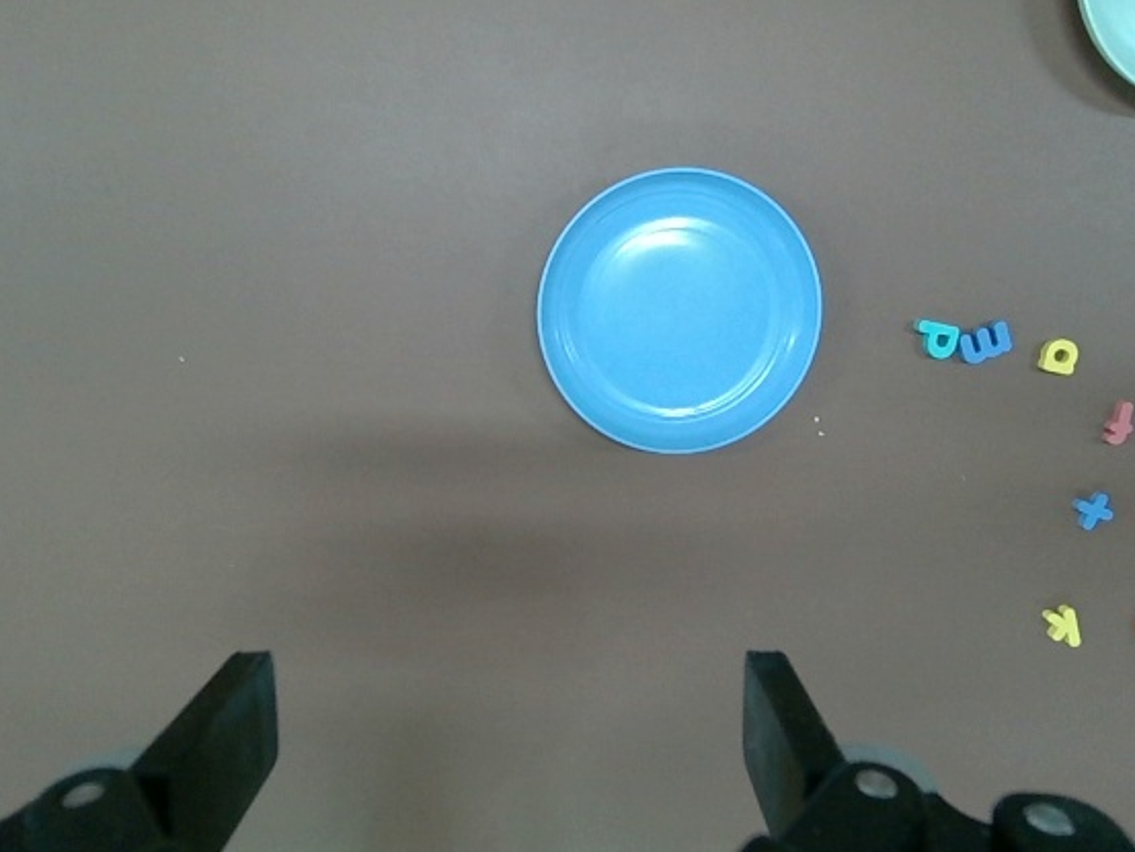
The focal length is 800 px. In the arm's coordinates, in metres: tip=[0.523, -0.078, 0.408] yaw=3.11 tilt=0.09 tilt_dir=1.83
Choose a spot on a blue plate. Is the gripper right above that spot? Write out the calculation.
Blue plate: pixel (682, 286)
Spot straight below the gripper: (533, 356)
Gap right in the image: about 0.106 m
Gap up in the image: about 0.047 m
Image right, in the arm's axes = (cos(yaw), sin(yaw)) = (cos(3.11), sin(3.11)) = (-1.000, 0.032)
Image up, in the arm's axes = (-sin(yaw), cos(yaw)) = (-0.032, -1.000)
Move = gap right * image right + gap up * image up = 0.106 * (-1.000, 0.032) + 0.047 * (-0.032, -1.000) = (-0.108, -0.044) m
New position = tip + move = (0.523, -0.078) + (-0.108, -0.044) = (0.415, -0.122) m
Distance to move = sqrt((-0.108)^2 + (-0.044)^2) = 0.117 m
Lined up (within 0.02 m)? 0.117 >= 0.02, so no
